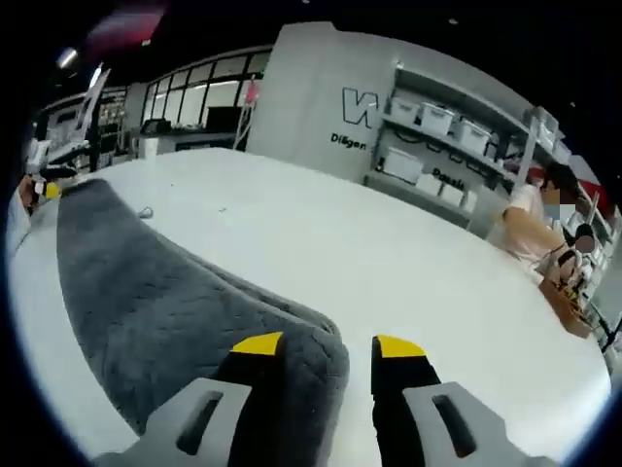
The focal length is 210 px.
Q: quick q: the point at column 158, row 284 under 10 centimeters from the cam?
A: no
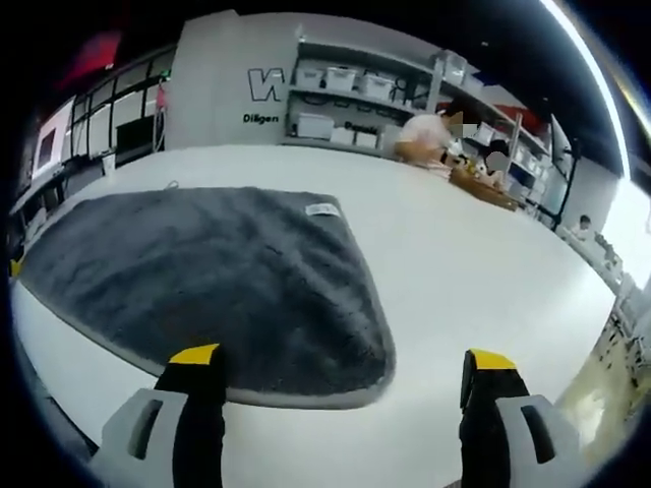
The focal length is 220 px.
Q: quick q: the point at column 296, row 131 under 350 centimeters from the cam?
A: yes
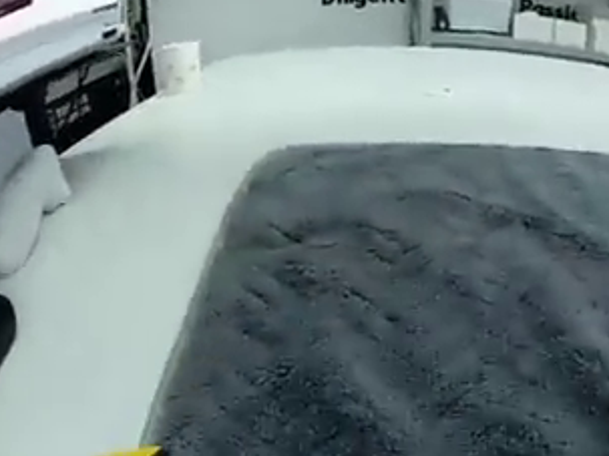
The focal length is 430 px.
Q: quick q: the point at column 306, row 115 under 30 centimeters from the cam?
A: no
